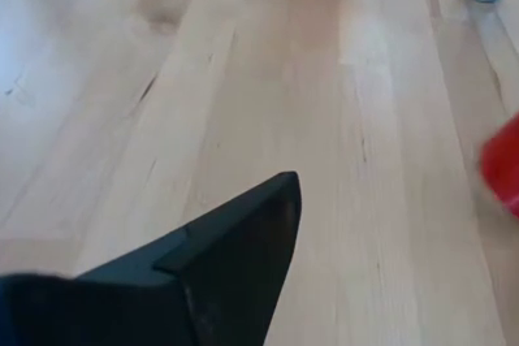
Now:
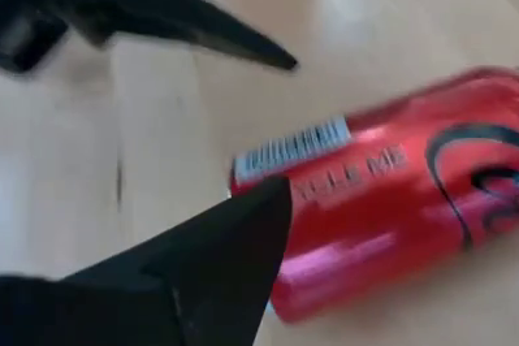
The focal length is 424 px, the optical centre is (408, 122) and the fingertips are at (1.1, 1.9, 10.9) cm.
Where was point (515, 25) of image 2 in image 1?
[443, 110]
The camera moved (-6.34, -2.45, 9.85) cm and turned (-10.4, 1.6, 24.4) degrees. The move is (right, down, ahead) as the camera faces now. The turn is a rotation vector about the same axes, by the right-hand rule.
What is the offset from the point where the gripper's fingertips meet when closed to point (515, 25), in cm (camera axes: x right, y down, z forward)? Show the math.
In image 1: (443, 110)
Lens distortion: small
With the camera's turn undone = (443, 110) rotated by (10.4, -1.6, -24.4) degrees = (407, 23)
Shift in x = 407 − 515 = -108 px
Pixels from centre = 407 − 408 = -1 px
Depth = (focal length × move right − pixels from centre × move ahead) ÷ shift = (424 × (-6.34) − (-1) × 9.85) ÷ (-108) = (-2688.16 − (-9.85)) ÷ (-108) = -2678.31 ÷ (-108) = 24.8 cm
Right of the camera = (x − centre x) × depth ÷ focal length = (515 − 408) × 24.8 ÷ 424 = 6.3 cm
Down from the camera = (y − centre y) × depth ÷ focal length = (25 − 122) × 24.8 ÷ 424 = -5.7 cm
From the fingertips = (right, down, depth) − fingertips = (6.3, -5.7, 24.8) − (1.1, 1.9, 10.9) = (5.2, -7.6, 13.9) cm
Between the fingers? no
